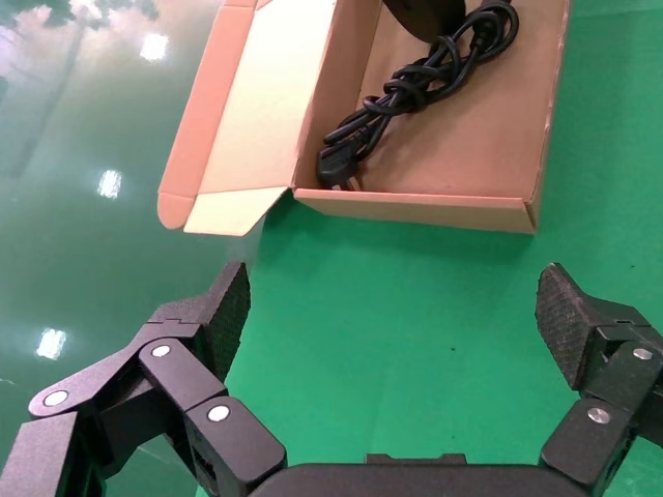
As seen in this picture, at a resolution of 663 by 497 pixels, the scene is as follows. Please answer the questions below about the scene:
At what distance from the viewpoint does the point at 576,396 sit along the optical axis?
27.2cm

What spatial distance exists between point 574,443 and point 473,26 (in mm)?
362

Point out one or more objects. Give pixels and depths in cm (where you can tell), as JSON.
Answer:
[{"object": "twisted black power cord", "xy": [412, 83]}, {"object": "brown box", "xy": [423, 206], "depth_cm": 30.7}, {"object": "black mouse", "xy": [423, 12]}]

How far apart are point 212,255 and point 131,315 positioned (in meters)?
0.12

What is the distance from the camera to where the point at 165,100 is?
0.56 m

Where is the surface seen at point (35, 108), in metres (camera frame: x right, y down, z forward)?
(-0.443, -0.211, 0.711)

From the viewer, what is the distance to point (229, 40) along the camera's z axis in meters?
0.51

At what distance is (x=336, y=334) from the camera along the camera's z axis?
0.37 m

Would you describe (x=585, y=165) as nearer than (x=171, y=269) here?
Yes

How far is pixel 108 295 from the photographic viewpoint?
52.3 cm

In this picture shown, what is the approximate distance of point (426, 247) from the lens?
34.6 centimetres

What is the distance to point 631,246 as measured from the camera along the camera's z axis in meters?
0.28

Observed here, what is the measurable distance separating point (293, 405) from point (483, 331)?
16.6cm

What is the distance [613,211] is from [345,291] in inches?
8.09

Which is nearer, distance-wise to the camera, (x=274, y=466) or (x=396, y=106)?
(x=274, y=466)

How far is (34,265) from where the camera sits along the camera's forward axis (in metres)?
0.61

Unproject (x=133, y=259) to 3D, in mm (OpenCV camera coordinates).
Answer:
(-219, 12, 516)

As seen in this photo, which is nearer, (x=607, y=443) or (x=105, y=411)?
(x=607, y=443)
